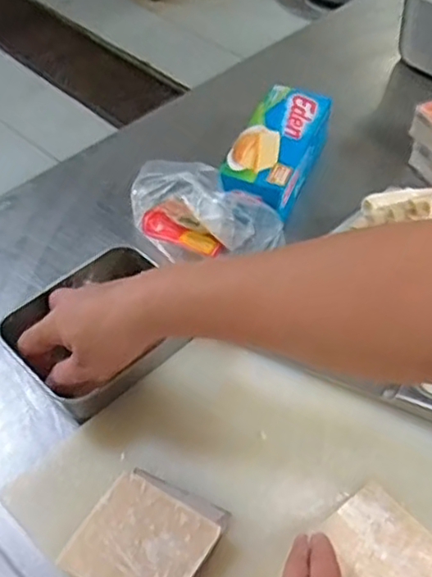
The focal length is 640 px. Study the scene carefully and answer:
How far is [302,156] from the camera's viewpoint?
0.629 meters

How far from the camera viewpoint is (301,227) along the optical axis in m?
0.632

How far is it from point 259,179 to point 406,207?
13.3 cm

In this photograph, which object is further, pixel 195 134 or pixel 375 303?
pixel 195 134

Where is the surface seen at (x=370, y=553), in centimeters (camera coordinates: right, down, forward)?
(10.0, 17.0, 40.1)

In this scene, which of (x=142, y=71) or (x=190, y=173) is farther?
(x=142, y=71)

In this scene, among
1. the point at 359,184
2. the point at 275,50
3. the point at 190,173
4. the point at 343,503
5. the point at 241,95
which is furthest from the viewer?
the point at 275,50

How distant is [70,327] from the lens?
42.7 centimetres

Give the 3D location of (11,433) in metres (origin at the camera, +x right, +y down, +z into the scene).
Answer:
(-0.156, 0.110, 0.485)

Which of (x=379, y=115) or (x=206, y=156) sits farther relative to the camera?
(x=379, y=115)

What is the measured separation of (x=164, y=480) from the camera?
17.12 inches

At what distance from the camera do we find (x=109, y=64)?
102.86 inches

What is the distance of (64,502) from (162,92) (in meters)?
2.332

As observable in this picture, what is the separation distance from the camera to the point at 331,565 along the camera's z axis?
358 mm

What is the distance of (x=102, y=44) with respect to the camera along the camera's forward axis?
8.822ft

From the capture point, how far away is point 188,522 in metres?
0.402

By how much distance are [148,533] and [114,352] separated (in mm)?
118

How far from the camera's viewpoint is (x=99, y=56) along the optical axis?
2634 mm

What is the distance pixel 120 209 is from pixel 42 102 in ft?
6.475

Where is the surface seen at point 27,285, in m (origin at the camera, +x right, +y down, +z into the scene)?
(-0.167, -0.002, 0.573)

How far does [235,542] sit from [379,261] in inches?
8.46

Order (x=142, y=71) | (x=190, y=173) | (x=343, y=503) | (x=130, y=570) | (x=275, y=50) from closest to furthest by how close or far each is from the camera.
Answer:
(x=130, y=570), (x=343, y=503), (x=190, y=173), (x=275, y=50), (x=142, y=71)

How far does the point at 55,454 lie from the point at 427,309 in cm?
28.7
